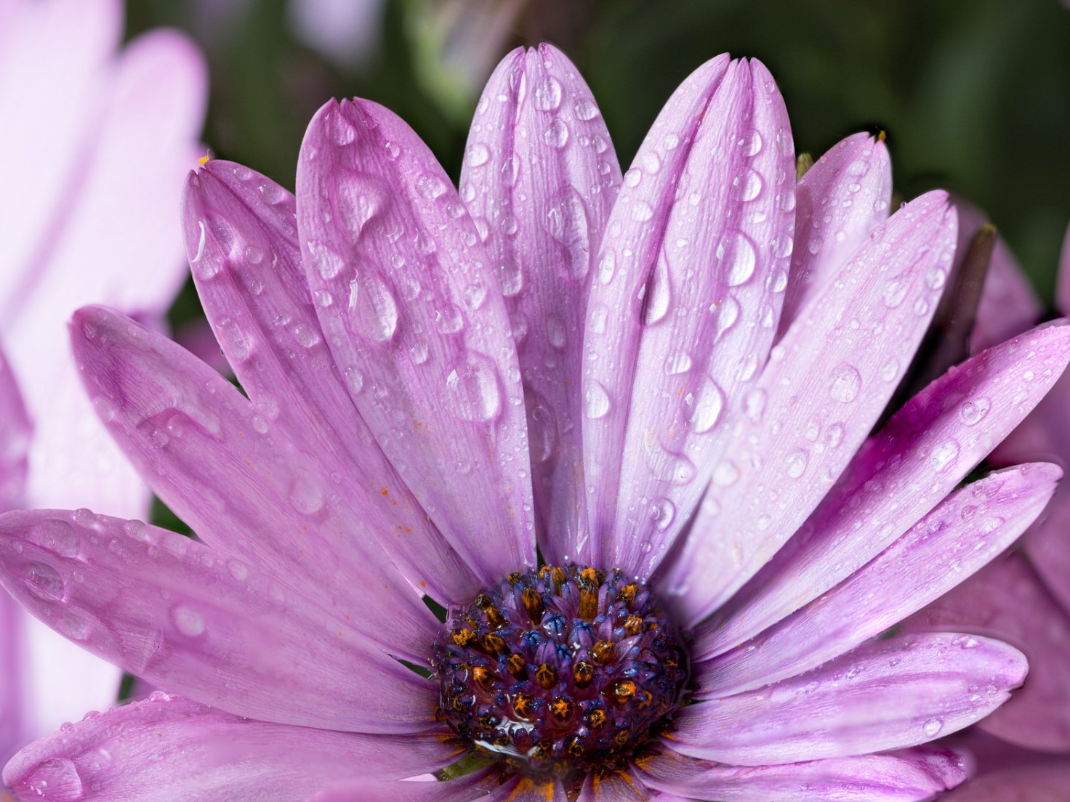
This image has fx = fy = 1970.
pixel column 429, row 686 depth (from camera): 10.3cm
pixel column 527, row 197 camera depth: 9.8cm
depth to the flower center disc @ column 560, row 671: 10.9cm
depth at the pink petal @ column 543, row 253: 9.8cm
